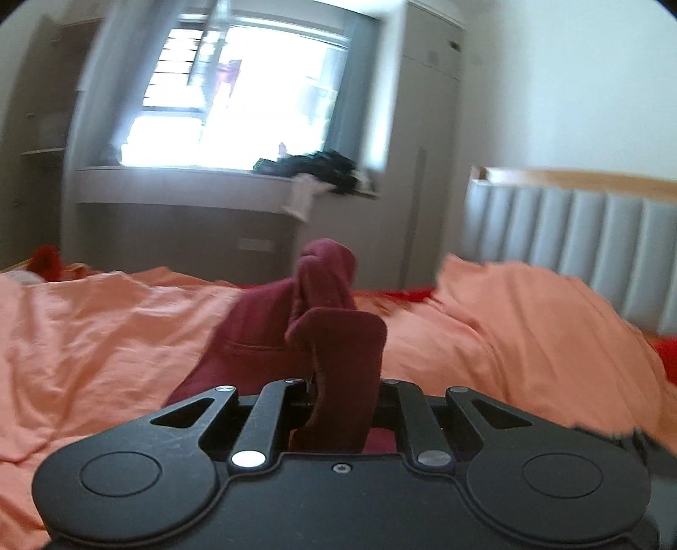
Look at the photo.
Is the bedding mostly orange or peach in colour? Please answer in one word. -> Yes
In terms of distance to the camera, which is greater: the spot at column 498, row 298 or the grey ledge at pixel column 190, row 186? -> grey ledge at pixel column 190, row 186
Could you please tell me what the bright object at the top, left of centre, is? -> A window.
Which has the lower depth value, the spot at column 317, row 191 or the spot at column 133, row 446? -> spot at column 133, row 446
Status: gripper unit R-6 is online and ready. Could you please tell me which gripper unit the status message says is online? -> The gripper unit that is online is R-6.
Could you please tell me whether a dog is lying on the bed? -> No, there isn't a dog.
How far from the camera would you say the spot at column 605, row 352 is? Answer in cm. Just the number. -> 46.3
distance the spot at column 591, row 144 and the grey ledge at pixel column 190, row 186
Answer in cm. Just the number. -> 205.2
